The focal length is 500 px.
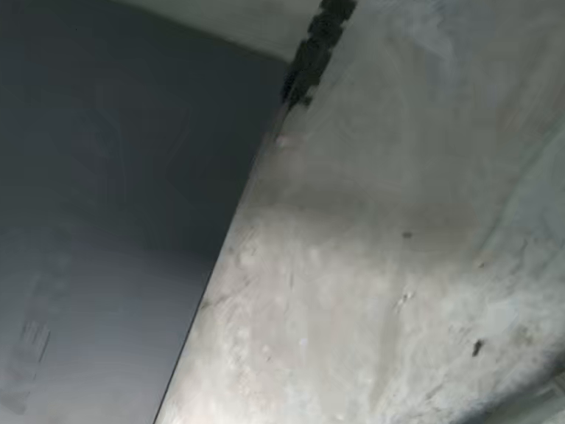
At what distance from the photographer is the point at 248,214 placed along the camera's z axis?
0.180 meters

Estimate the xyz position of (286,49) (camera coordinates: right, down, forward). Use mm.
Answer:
(-1, -52, 178)

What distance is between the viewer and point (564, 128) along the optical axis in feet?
0.592

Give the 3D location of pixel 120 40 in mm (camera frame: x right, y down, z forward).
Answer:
(-51, -50, 151)

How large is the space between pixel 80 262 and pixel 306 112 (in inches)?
3.55

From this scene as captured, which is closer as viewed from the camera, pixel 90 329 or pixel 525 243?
pixel 90 329

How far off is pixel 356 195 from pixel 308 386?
65 millimetres

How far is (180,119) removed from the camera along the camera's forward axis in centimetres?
15.3

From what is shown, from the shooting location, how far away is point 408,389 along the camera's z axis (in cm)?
18.3

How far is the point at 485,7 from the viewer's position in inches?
7.03

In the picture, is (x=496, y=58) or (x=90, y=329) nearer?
(x=90, y=329)

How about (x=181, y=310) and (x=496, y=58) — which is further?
(x=496, y=58)

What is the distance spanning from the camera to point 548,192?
181mm

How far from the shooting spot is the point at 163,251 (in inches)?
6.10

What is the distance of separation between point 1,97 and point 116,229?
5.7 cm

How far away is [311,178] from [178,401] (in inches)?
3.60

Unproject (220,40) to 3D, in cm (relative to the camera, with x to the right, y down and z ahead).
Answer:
(-2.0, -4.8, 15.2)

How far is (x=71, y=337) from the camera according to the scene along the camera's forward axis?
0.511ft

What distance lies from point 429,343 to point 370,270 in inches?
1.17

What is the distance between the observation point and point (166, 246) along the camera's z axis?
0.155 metres

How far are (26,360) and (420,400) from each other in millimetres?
136
